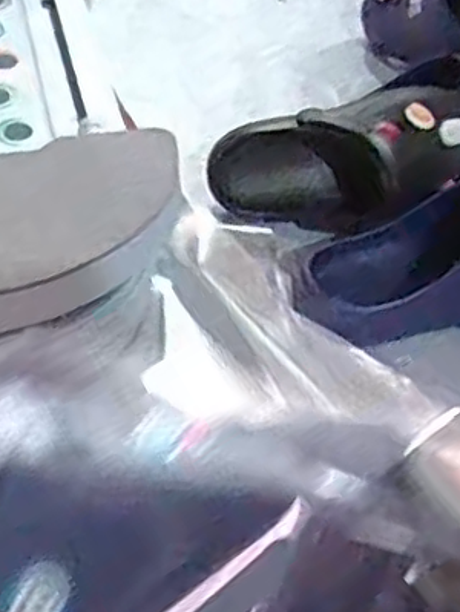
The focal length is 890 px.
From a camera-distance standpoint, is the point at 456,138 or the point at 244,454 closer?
the point at 244,454

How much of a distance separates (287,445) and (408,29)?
18.54 inches

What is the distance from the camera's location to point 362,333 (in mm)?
729

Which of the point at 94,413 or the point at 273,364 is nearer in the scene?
the point at 94,413

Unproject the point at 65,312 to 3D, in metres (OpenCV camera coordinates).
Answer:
(-0.111, 0.004, 0.595)

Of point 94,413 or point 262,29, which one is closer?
point 94,413

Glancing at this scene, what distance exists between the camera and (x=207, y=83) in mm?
882

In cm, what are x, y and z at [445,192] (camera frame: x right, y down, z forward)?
(17.0, -8.9, 71.5)

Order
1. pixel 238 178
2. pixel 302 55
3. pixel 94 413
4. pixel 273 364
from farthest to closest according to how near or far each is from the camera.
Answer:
1. pixel 302 55
2. pixel 238 178
3. pixel 273 364
4. pixel 94 413

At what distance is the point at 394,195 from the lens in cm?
71.6

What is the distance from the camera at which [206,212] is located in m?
0.761

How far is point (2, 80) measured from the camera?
0.783m

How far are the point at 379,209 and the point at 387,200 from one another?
1.0 cm

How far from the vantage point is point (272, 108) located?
85.8 cm

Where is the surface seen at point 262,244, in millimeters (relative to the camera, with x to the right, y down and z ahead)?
(26, -49, 718)

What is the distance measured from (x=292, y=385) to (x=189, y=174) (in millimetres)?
236

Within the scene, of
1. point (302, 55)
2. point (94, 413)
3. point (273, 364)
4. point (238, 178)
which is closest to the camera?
point (94, 413)

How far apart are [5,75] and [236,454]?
1.322ft

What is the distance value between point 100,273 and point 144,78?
0.330 metres

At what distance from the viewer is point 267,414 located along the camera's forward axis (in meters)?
0.653

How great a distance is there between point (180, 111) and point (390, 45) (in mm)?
243

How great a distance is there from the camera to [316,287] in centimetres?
72.7

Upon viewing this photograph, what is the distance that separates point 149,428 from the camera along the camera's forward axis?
0.622 metres
